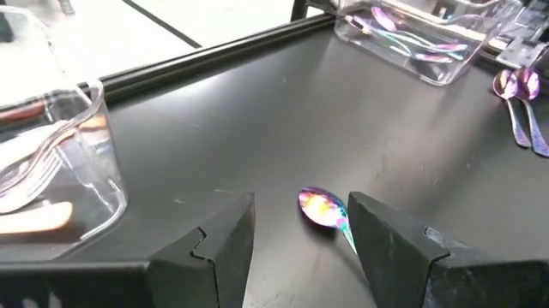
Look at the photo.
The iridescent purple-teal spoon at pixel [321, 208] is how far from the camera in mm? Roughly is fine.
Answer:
245 millimeters
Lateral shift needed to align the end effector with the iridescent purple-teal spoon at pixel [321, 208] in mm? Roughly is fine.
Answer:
28 millimeters to the right
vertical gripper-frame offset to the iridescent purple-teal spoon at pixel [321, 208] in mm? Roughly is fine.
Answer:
71 millimeters down
